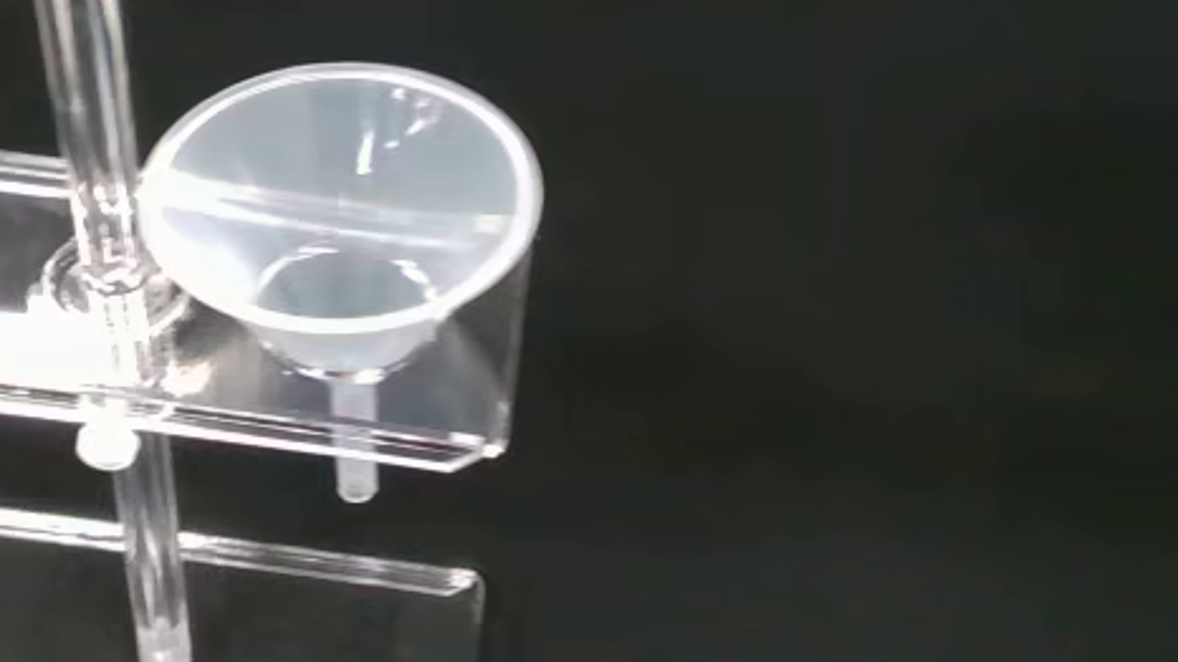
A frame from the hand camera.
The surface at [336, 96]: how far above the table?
Approx. 22.1 centimeters.
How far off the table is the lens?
Approx. 46.0 centimeters.
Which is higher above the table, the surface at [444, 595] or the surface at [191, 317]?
The surface at [191, 317].
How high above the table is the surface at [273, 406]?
Approx. 18.4 centimeters.
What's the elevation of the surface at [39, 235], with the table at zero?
Approx. 18.3 centimeters.
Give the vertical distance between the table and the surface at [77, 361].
Approx. 18.3 centimeters.
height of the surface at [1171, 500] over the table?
Approx. 0.0 centimeters.
